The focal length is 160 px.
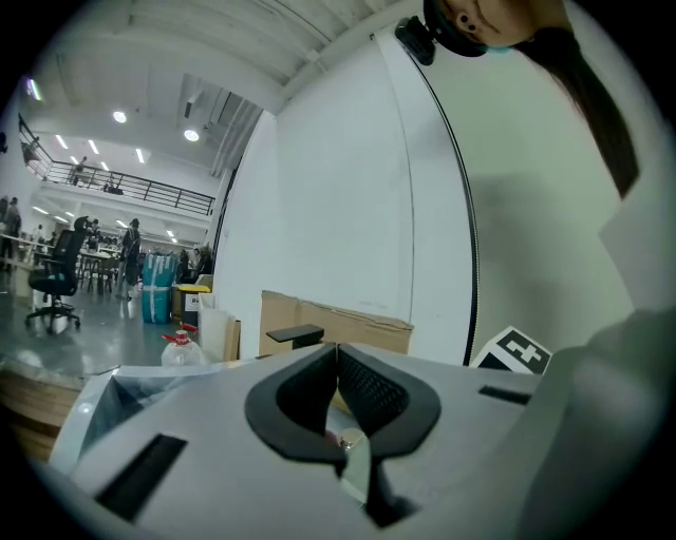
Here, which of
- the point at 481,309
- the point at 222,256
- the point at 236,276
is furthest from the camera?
the point at 222,256

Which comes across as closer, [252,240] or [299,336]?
[299,336]

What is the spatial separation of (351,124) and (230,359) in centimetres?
141.9

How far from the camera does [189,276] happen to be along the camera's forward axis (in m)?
3.732

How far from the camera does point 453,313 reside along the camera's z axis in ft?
0.664

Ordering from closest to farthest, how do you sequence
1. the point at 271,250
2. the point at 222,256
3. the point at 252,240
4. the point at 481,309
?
the point at 481,309 → the point at 271,250 → the point at 252,240 → the point at 222,256

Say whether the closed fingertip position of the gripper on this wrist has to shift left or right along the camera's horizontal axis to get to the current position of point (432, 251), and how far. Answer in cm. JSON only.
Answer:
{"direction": "right", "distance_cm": 14.9}

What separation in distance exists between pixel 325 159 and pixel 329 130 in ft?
0.589

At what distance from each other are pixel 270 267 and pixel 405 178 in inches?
23.23

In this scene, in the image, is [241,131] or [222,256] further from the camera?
[241,131]

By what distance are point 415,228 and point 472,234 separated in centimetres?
9.6

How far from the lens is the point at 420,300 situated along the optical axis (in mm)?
241

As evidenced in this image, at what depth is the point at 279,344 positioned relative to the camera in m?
0.500

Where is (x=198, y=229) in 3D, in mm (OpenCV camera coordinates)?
(-5079, -1363, 4649)

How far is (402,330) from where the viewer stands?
0.796 ft

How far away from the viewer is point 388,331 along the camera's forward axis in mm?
255

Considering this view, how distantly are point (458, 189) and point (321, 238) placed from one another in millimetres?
347

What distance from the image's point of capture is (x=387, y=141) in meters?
0.330

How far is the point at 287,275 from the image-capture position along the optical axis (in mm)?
549

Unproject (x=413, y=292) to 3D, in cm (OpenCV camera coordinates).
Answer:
(13.0, 4.5, 25.3)

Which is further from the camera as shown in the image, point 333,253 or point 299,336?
point 333,253

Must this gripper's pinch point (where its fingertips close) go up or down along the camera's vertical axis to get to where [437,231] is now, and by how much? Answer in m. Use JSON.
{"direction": "up", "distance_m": 0.112}

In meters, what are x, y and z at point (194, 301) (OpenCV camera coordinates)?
(-1.751, 0.429, 1.553)

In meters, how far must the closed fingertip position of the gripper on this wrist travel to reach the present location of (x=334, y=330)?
0.248

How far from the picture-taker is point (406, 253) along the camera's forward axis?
275mm

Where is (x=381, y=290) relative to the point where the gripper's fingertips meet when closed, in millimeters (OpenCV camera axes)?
(80, -6, 191)

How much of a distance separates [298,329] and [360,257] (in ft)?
0.646
